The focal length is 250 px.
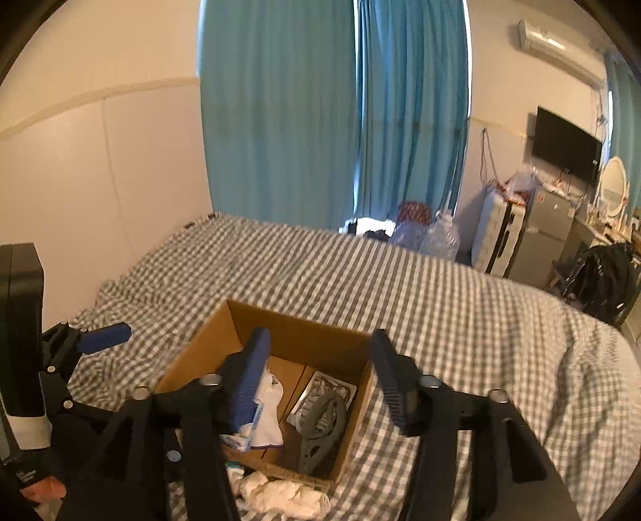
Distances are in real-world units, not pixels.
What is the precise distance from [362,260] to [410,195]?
5.874 ft

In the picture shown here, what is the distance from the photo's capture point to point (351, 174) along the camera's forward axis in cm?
201.7

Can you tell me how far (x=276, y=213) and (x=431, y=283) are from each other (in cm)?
93.2

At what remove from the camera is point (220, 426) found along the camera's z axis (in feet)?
0.224

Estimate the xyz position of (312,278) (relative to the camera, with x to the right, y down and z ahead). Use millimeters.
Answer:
(-15, 20, 510)

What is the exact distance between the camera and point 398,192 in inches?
81.77

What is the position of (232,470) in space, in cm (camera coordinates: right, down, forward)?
(-10.0, 23.0, 19.9)

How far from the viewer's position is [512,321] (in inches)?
14.05

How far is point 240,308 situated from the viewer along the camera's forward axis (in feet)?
1.081

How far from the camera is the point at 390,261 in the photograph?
53.4 centimetres

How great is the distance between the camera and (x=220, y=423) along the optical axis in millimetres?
68

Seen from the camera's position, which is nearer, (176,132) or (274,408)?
(274,408)

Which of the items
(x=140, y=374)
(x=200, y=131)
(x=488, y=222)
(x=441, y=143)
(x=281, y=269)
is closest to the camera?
(x=140, y=374)

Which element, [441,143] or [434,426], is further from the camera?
[441,143]

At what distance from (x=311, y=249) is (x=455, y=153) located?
1.796 metres

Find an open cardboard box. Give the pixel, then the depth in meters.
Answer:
[296, 333], 0.320 meters

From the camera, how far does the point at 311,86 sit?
1.121m

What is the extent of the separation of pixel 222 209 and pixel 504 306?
37.53 inches
